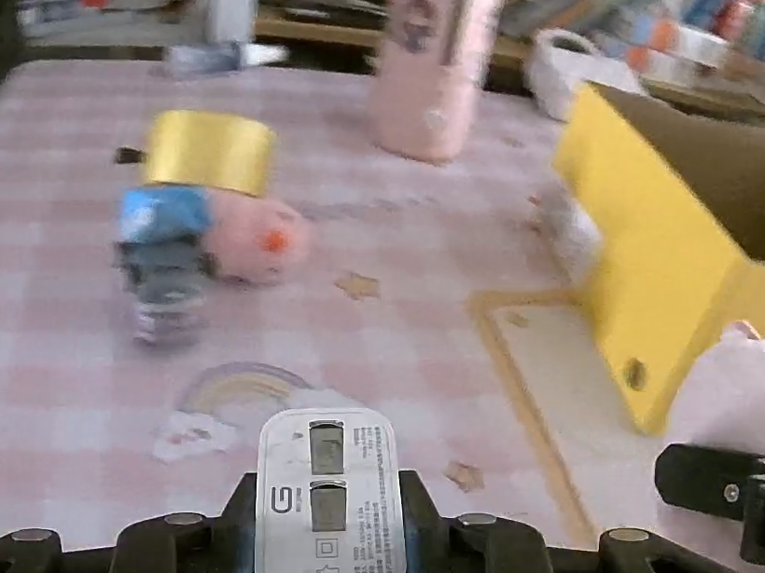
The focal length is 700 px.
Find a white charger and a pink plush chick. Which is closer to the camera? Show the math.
White charger: at (331, 538), depth ≈ 11.3 cm
Pink plush chick: at (258, 238), depth ≈ 37.0 cm
Depths: 11.3 < 37.0
Closer to the camera: white charger
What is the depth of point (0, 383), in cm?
31.1
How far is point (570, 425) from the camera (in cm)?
35.0
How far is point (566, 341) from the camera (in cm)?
40.2
